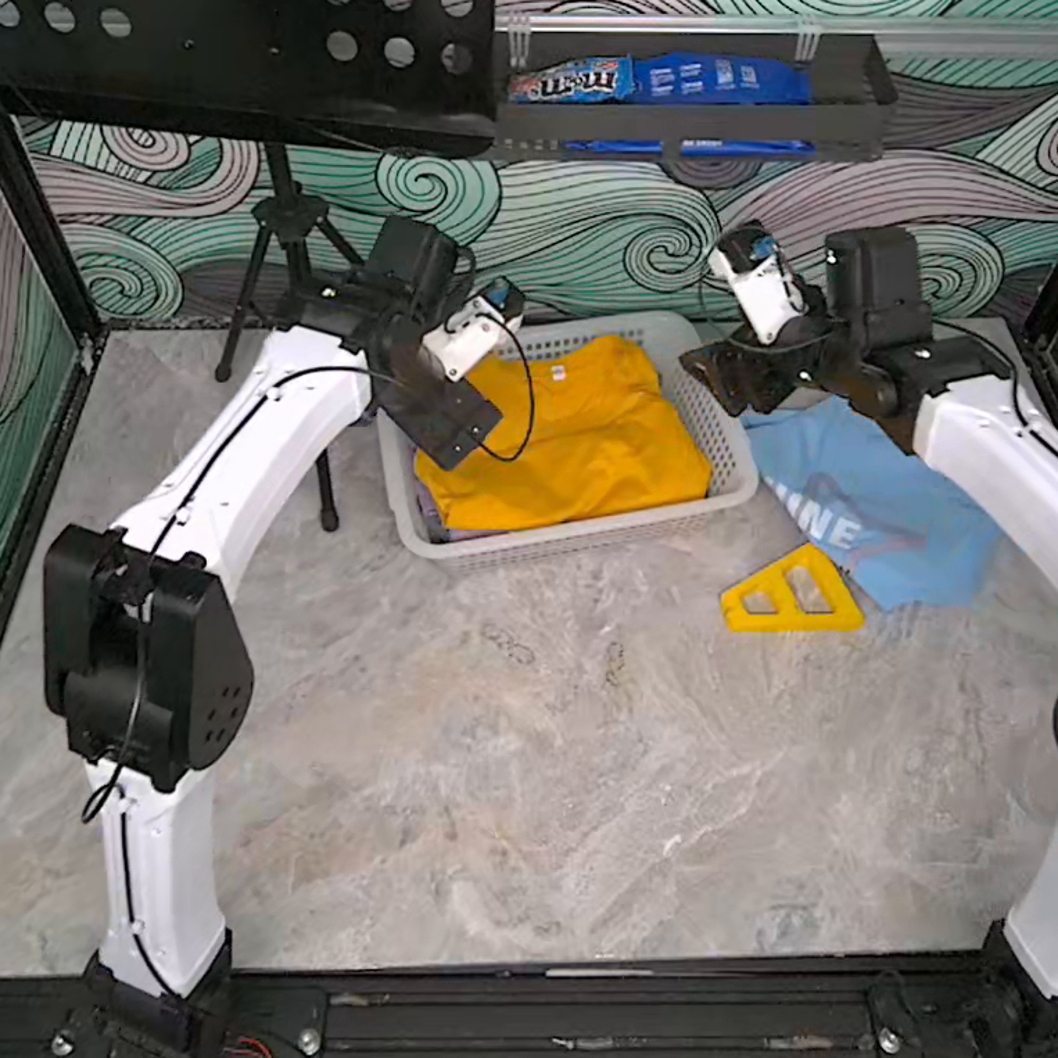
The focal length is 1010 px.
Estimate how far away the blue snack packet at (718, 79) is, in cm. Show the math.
Endpoints: (623, 79), (813, 79)
True size ~ 18.6 cm
Apparent size = 813 - 623 = 190 px
Depth = focal length * true size / apparent size = 1010 * 18.6 / 190 = 98.9 cm
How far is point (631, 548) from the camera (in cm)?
102.1
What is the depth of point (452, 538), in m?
0.959
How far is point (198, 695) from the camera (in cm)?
50.8
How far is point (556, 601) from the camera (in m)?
0.993
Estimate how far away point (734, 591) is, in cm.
99.6
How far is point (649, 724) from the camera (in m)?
0.914
